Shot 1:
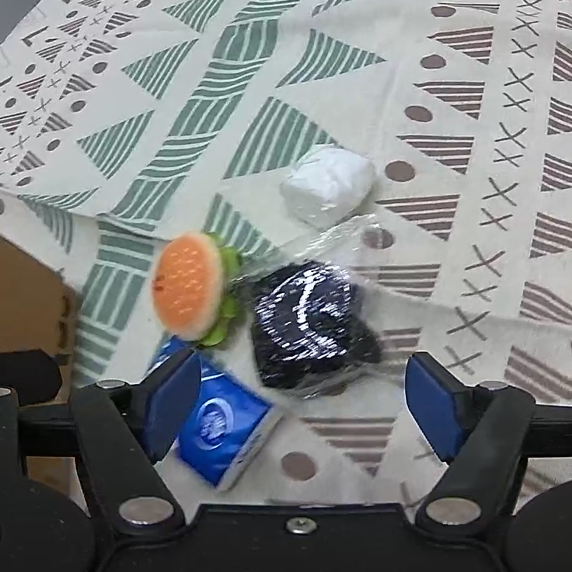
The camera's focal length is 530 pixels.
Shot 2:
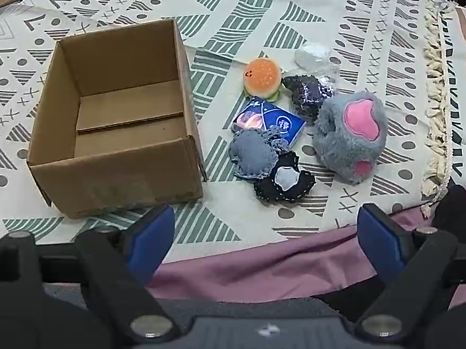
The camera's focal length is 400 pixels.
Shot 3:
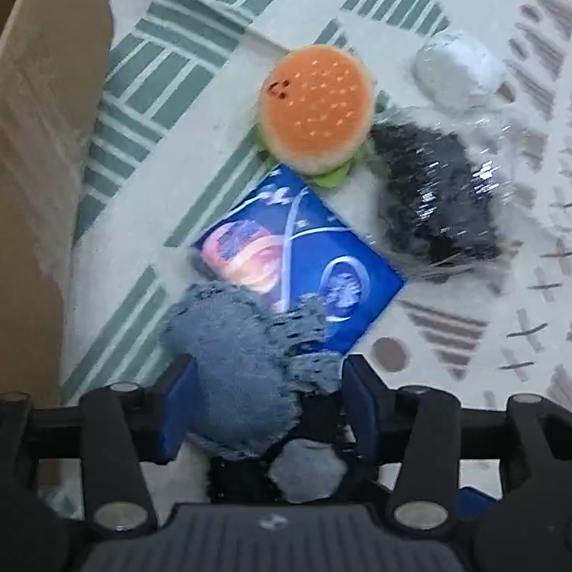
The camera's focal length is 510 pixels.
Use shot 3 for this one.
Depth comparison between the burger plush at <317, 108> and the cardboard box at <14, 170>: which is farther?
burger plush

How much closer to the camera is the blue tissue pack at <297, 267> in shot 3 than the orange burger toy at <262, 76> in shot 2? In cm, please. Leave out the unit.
31.3

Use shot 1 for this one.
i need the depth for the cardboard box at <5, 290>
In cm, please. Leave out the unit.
27.3

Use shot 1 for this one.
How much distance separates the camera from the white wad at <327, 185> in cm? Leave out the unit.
28.7

